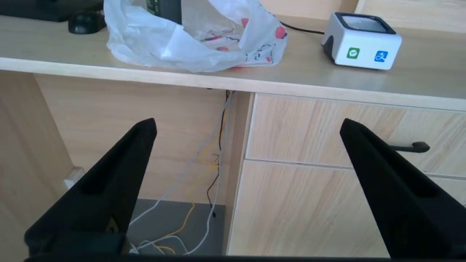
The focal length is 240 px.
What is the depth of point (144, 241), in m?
1.043
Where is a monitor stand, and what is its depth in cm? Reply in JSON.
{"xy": [49, 10], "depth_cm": 49.7}
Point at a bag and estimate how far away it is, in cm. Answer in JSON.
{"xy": [230, 36], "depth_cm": 45.5}
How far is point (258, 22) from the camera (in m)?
0.398
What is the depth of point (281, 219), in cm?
52.3
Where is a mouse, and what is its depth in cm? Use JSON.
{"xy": [86, 22], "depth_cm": 41.7}
